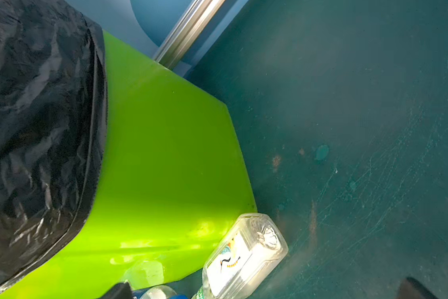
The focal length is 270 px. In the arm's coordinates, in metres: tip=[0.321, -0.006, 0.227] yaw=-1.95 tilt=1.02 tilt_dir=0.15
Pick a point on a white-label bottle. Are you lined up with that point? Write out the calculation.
White-label bottle: pixel (239, 257)
Where the gripper would land if lowered vertically: (396, 264)
Offset right in the picture ≈ -0.143 m
Offset up in the picture ≈ 0.005 m
Picture right, in the arm's axes = (cos(yaw), sin(yaw)) = (cos(-1.95), sin(-1.95)) = (-0.370, -0.929)
Picture up, in the arm's axes = (-sin(yaw), cos(yaw)) = (0.929, -0.370)
Move = offset right × picture right + offset up × picture up = -0.143 × (-0.370, -0.929) + 0.005 × (0.929, -0.370) = (0.058, 0.131) m
Goal = tip + move = (0.321, -0.006) + (0.058, 0.131) = (0.379, 0.125) m
Distance to move = √(0.058² + 0.131²) = 0.143 m
Lined up (within 0.02 m)? 0.143 ≥ 0.02, so no
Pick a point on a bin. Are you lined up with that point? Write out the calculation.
Bin: pixel (161, 170)
Where the gripper would land if lowered vertically: (396, 264)
Offset right in the picture ≈ -0.168 m
Offset up in the picture ≈ 0.083 m
Picture right, in the arm's axes = (cos(yaw), sin(yaw)) = (cos(-1.95), sin(-1.95)) = (-0.370, -0.929)
Picture up, in the arm's axes = (-sin(yaw), cos(yaw)) = (0.929, -0.370)
Move = offset right × picture right + offset up × picture up = -0.168 × (-0.370, -0.929) + 0.083 × (0.929, -0.370) = (0.139, 0.125) m
Goal = tip + move = (0.321, -0.006) + (0.139, 0.125) = (0.460, 0.119) m
Distance to move = √(0.139² + 0.125²) = 0.187 m
Lined up (within 0.02 m)? 0.187 ≥ 0.02, so no
